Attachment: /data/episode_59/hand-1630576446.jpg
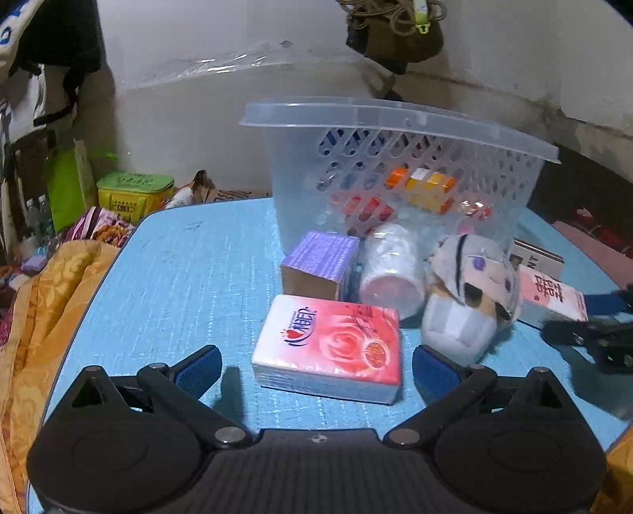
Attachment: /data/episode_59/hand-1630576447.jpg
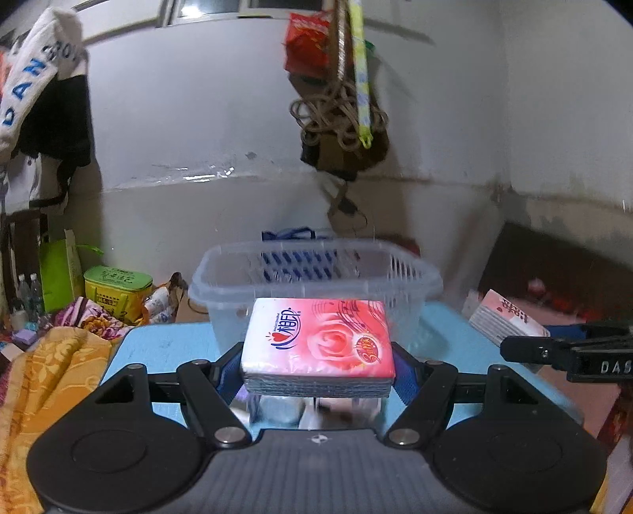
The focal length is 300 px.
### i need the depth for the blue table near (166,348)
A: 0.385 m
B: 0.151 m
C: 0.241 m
A

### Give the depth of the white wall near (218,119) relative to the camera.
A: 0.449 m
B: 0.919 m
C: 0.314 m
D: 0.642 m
B

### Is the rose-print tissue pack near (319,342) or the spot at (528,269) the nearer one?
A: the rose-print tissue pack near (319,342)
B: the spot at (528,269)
A

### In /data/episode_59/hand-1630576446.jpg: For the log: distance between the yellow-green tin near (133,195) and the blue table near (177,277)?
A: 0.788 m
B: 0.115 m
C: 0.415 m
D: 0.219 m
A

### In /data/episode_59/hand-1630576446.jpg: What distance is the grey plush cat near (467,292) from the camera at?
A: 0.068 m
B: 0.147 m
B

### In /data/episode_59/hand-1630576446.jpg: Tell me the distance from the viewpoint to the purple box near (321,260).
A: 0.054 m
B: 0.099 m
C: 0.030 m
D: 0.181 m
D

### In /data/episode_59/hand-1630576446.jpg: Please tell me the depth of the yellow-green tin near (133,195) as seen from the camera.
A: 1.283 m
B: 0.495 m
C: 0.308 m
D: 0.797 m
D

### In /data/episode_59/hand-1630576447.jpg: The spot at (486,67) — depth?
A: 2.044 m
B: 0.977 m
B

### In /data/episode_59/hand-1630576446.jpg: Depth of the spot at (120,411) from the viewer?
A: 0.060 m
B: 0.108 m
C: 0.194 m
A

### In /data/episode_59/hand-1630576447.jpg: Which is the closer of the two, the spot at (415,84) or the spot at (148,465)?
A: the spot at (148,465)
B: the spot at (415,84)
A

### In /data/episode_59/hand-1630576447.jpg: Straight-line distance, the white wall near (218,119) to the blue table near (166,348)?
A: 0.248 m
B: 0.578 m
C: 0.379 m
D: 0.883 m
D

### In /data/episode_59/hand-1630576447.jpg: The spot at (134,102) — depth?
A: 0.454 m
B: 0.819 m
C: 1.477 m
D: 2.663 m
B

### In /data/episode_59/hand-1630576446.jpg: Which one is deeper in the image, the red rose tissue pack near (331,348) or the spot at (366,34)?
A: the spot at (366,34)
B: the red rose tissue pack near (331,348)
A

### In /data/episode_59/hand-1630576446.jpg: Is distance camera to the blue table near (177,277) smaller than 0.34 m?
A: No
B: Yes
B

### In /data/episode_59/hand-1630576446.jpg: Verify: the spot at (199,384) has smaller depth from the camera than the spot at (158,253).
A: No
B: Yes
B

